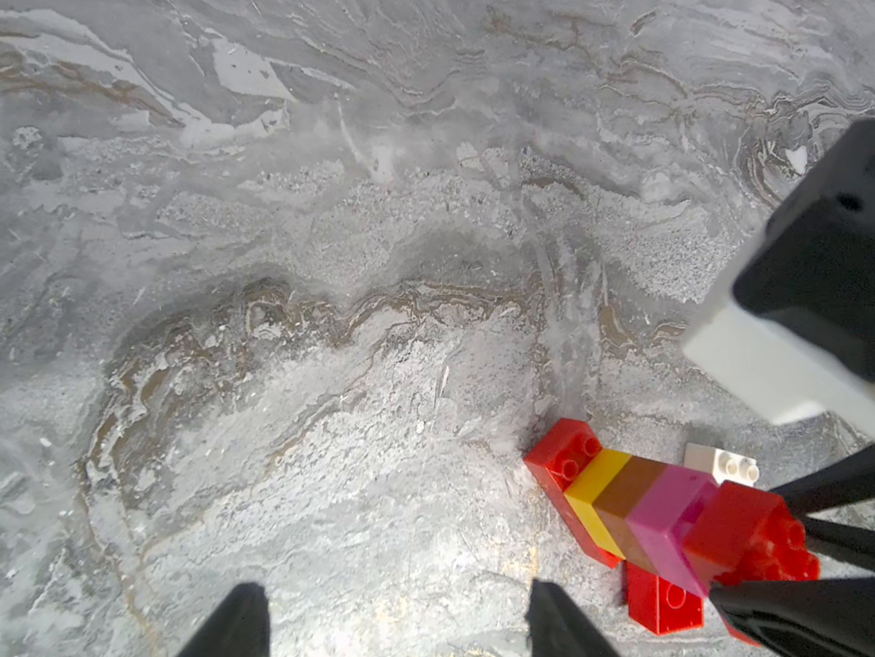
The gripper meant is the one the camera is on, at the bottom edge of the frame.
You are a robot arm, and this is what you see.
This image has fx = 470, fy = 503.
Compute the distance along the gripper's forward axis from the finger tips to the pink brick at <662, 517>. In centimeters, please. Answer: 7.6cm
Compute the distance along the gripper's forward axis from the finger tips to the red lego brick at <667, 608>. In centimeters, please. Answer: 9.6cm
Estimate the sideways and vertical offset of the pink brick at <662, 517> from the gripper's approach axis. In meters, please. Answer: 0.104m to the right; 0.054m down
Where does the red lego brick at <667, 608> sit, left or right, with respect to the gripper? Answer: Right
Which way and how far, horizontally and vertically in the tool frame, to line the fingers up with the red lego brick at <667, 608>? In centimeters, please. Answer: 13.7cm to the right; 13.4cm down
